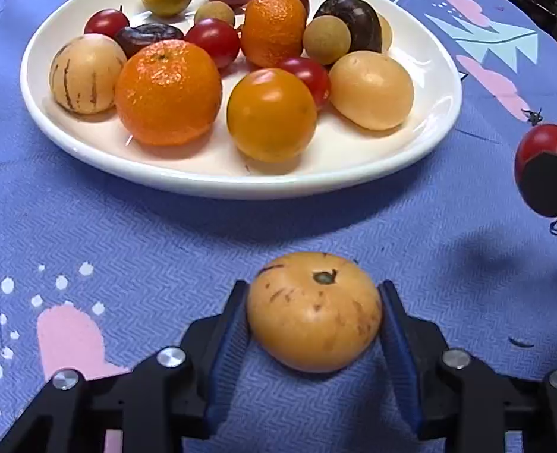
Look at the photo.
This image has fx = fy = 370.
Query: Please report the distance between the lens and the red tomato @ [554, 138]. Give it in inches. Round it.
Result: 4
Query: Work out how far the red tomato @ [554, 138] is from the tan speckled fruit @ [314, 320]. Give it in inches. Round it.
Result: 4
Query: Say the depth of the tan speckled fruit @ [314, 320]. Give it in inches. Round it.
Result: 4
Query: Is the spot at [22, 16] or is the spot at [305, 278] the farther one from the camera?
Result: spot at [22, 16]
Query: Work out whether the spot at [532, 238] or the spot at [230, 373] is the more distant one.
Result: spot at [532, 238]
Query: How far into the scene is the spot at [223, 135], counting from the camera in inches? Round it.
Result: 6
Query: How far does the spot at [22, 16] sit from the spot at [223, 135] in inches? Round it.
Result: 10
Query: At what distance from the camera does the spot at [190, 177] appear in inches? Round it.
Result: 4
